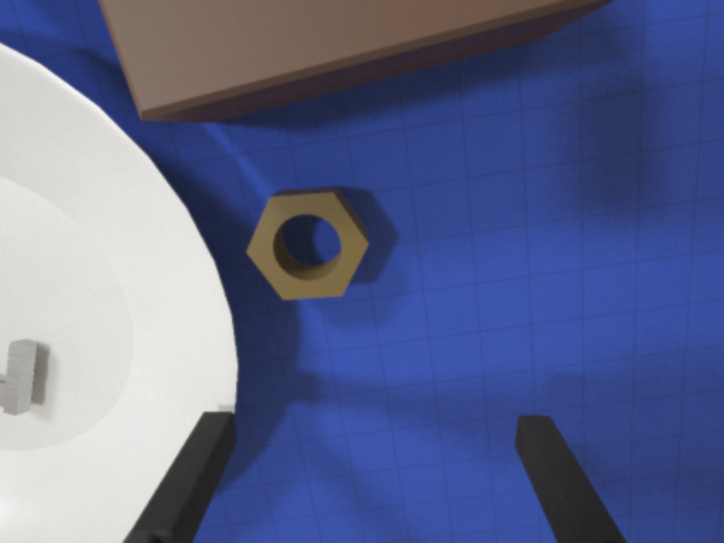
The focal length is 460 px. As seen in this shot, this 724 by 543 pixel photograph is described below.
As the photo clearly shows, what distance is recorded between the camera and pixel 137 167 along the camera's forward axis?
98 millimetres

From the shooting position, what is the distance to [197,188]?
0.392 ft

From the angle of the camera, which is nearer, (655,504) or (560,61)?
(560,61)

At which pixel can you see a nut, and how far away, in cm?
(289, 267), 11.6 cm

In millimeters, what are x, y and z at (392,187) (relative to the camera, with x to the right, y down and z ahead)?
(8, -22, 119)

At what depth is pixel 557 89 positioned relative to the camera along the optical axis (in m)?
0.112

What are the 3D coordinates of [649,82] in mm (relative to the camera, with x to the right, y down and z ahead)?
(70, -46, 111)

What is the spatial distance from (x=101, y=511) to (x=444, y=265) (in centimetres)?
12.1

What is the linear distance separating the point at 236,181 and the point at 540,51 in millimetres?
81

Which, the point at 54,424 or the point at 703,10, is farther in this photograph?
the point at 54,424

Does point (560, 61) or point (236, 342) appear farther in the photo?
point (236, 342)

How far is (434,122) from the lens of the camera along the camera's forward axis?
0.374ft

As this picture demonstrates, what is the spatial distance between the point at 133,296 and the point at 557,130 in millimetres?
118

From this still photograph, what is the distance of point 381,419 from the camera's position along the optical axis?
140mm

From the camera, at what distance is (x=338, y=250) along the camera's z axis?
0.124 meters

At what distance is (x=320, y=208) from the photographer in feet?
0.351

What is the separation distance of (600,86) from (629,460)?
11.2cm

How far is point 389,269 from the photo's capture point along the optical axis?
0.412 feet
